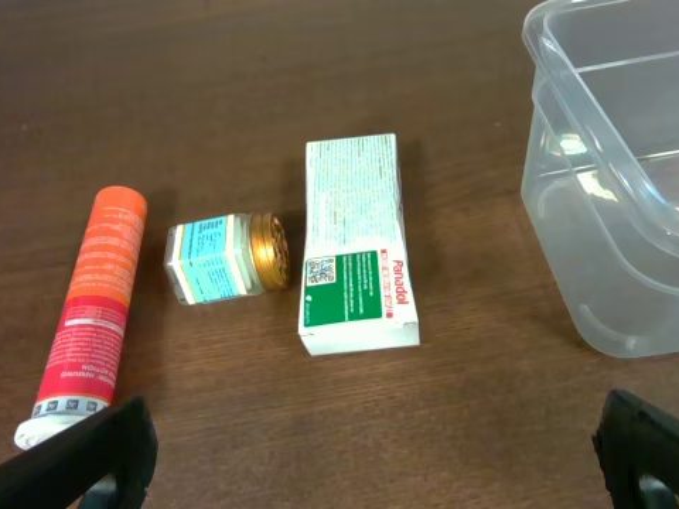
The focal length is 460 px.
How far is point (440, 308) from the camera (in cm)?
22.5
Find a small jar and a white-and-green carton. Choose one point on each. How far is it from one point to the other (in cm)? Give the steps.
Small jar: pixel (227, 249), depth ≈ 21.2 cm
White-and-green carton: pixel (358, 310), depth ≈ 19.8 cm
Difference in the image plane ≈ 6.7 cm
Depth difference = 21.2 - 19.8 = 1.4 cm
Total distance = √(difference in the image plane² + depth difference²) = √(6.7² + 1.4²) = 6.8 cm
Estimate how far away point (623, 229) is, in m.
0.17
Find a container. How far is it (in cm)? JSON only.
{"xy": [676, 190], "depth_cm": 25.1}
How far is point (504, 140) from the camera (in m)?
0.29
